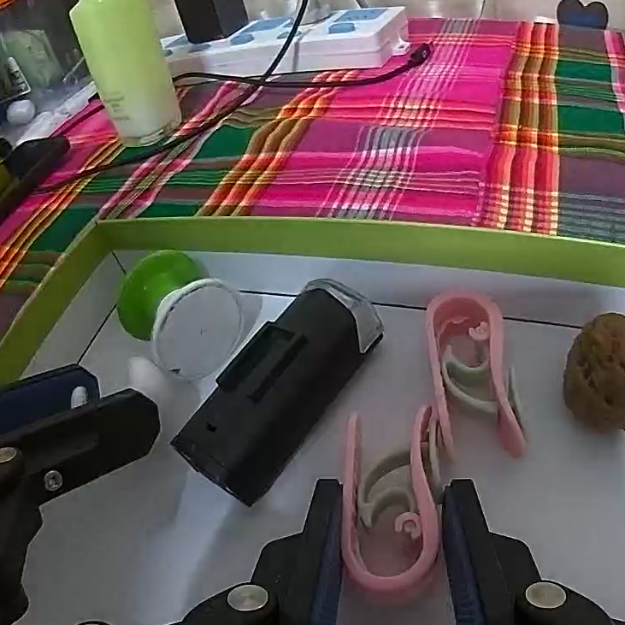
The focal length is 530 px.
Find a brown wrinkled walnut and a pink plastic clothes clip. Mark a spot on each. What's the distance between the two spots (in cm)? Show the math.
Brown wrinkled walnut: pixel (617, 367), depth ≈ 11.9 cm
Pink plastic clothes clip: pixel (480, 382), depth ≈ 13.7 cm
Offset across the image ≈ 3.2 cm
Depth offset = 13.7 − 11.9 = 1.8 cm
Straight-line distance = √(offset across the image² + depth offset²) = √(3.2² + 1.8²) = 3.7 cm
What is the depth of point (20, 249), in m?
0.24
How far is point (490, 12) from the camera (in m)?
0.38
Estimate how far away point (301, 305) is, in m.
0.15
